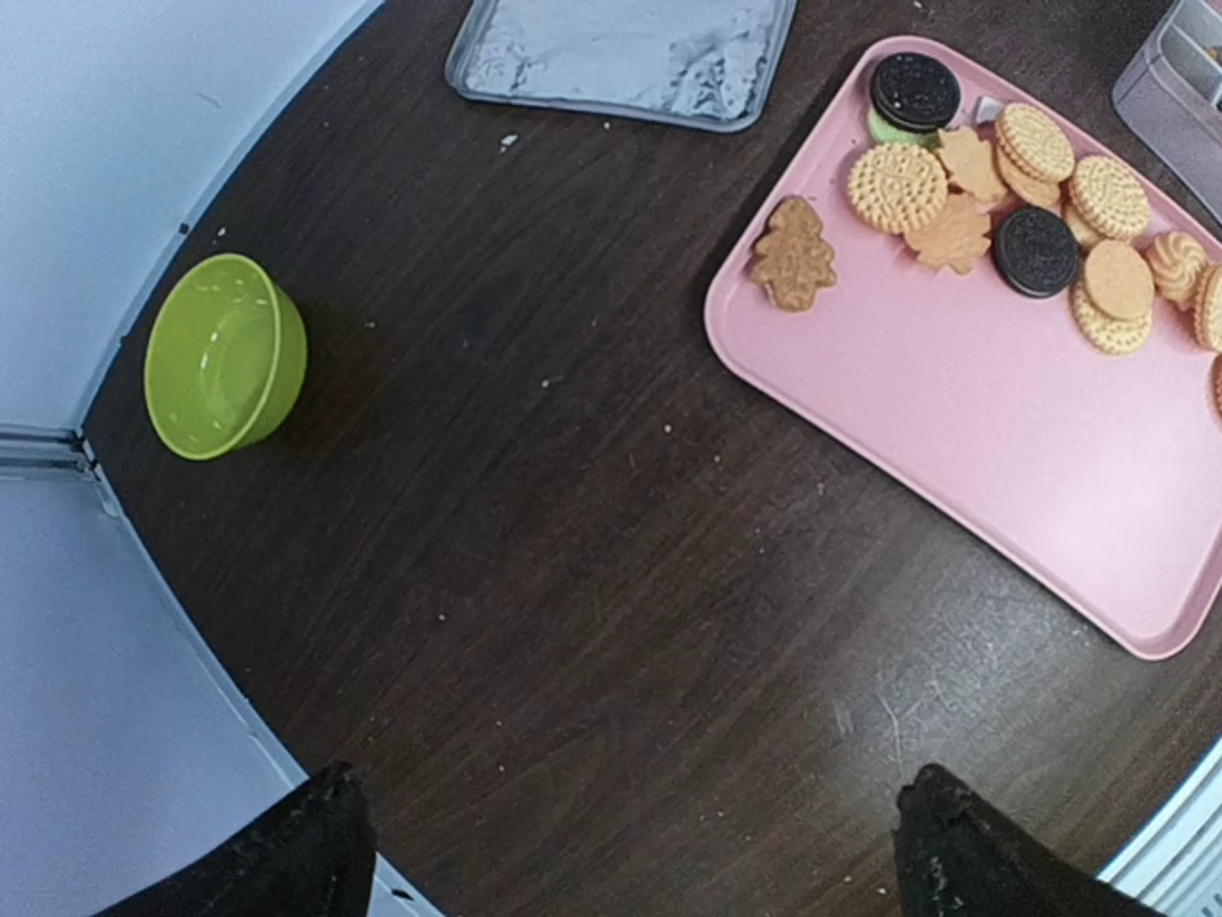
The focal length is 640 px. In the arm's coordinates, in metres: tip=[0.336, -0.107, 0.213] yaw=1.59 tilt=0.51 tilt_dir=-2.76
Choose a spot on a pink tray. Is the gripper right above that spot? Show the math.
Pink tray: pixel (1072, 453)
Going straight down, the gripper lands at: (720, 615)
Gap right in the picture ≈ 0.175 m
Gap up in the picture ≈ 0.074 m
Picture right, in the arm's axes = (cos(yaw), sin(yaw)) = (cos(1.59), sin(1.59)) = (-0.019, 1.000)
Picture up, in the arm's axes = (-sin(yaw), cos(yaw)) = (-1.000, -0.019)
Move = gap right × picture right + gap up × picture up = 0.175 × (-0.019, 1.000) + 0.074 × (-1.000, -0.019) = (-0.077, 0.174) m
New position = tip + move = (0.336, -0.107) + (-0.077, 0.174) = (0.259, 0.067) m
Length of the move = √((-0.077)² + 0.174²) = 0.190 m
Lined up (within 0.02 m)? 0.190 ≥ 0.02, so no
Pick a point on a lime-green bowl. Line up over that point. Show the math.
Lime-green bowl: pixel (226, 344)
Going straight down, the gripper lands at: (720, 615)
Gap right in the picture ≈ -0.288 m
Gap up in the picture ≈ 0.148 m
Picture right, in the arm's axes = (cos(yaw), sin(yaw)) = (cos(1.59), sin(1.59)) = (-0.019, 1.000)
Picture up, in the arm's axes = (-sin(yaw), cos(yaw)) = (-1.000, -0.019)
Move = gap right × picture right + gap up × picture up = -0.288 × (-0.019, 1.000) + 0.148 × (-1.000, -0.019) = (-0.143, -0.291) m
New position = tip + move = (0.336, -0.107) + (-0.143, -0.291) = (0.193, -0.398) m
Length of the move = √((-0.143)² + (-0.291)²) = 0.324 m
Lined up to begin with (within 0.02 m)? 0.324 ≥ 0.02, so no
